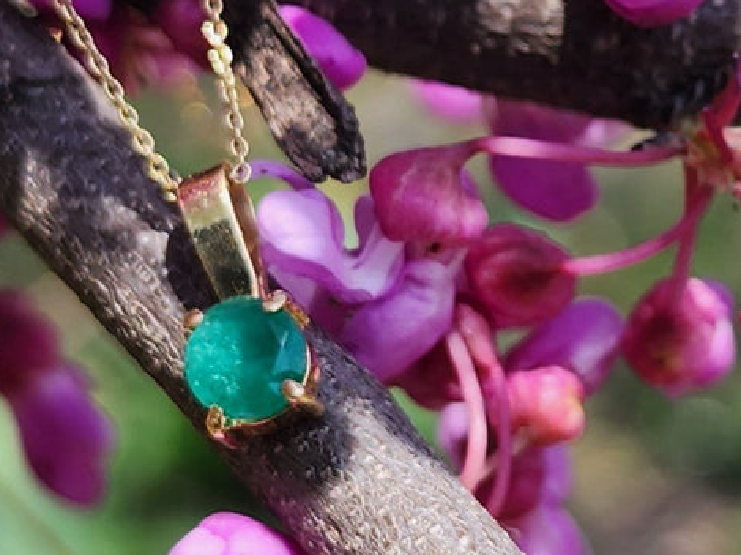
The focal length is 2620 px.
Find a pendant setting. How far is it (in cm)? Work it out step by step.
Location: (243, 320)
Edge pixels: (212, 169), (265, 428)
Size in pixels = sqrt((265 - 212)^2 + (428 - 169)^2) = 264 px
Actual size ≈ 1.3 cm
Depth = focal length * actual size / size in pixels = 2620 * 1.3 / 264 = 12.9 cm
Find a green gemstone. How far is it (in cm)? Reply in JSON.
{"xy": [245, 358], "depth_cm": 12.3}
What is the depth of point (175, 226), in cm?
12.8
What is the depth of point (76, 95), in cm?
13.2
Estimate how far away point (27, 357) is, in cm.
17.1
